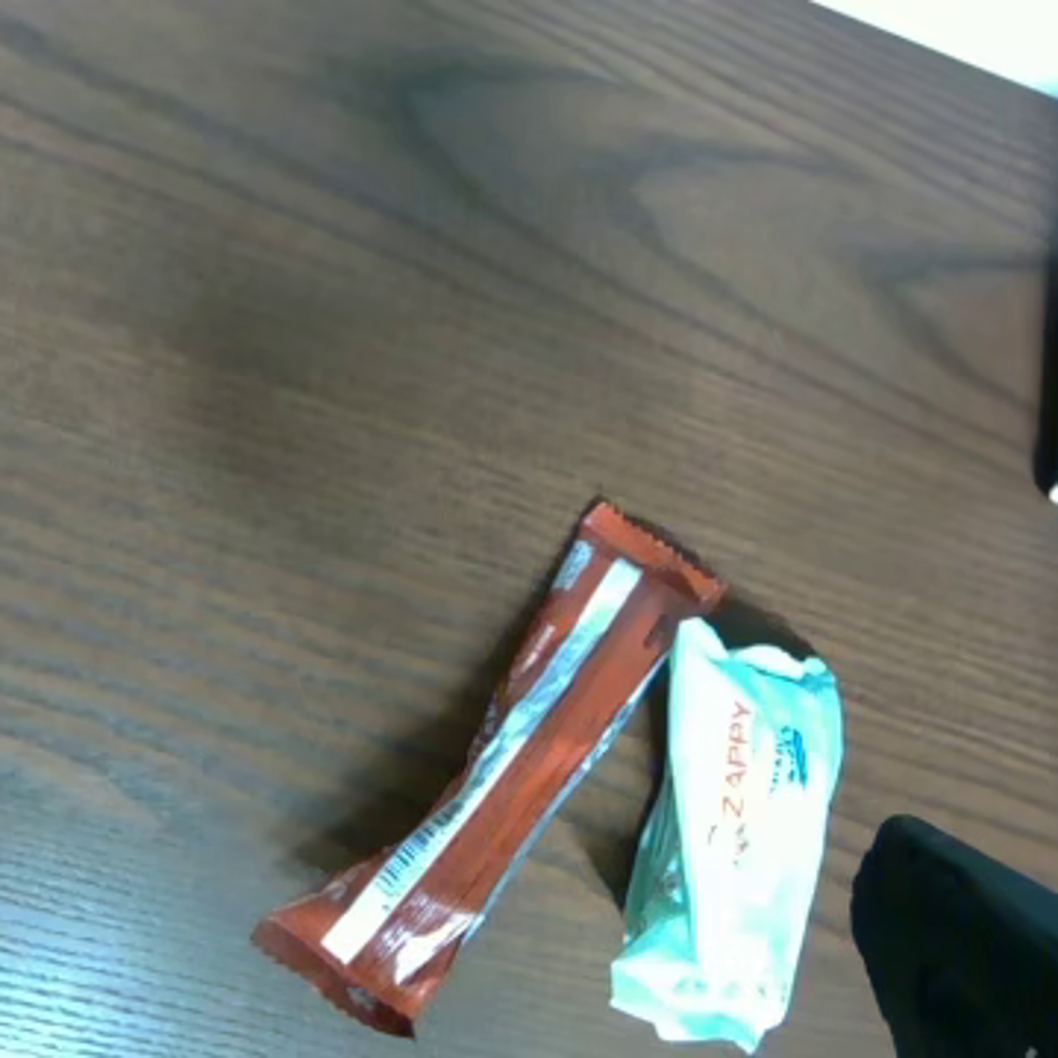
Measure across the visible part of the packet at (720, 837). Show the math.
True size ≈ 5.0 cm
Opposite edges: (649, 823), (822, 857)
Size in the image = √((822 − 649)² + (857 − 823)²) = 176 px
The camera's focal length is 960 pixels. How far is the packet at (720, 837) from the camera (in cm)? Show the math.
Depth = focal length × true size / size in the image = 960 × 5.0 / 176 = 27.3 cm
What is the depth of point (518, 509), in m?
0.32
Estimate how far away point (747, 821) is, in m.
0.27
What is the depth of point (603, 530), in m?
0.32
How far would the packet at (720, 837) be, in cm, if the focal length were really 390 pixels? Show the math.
Depth = focal length × true size / size in the image = 390 × 5.0 / 176 = 11.1 cm
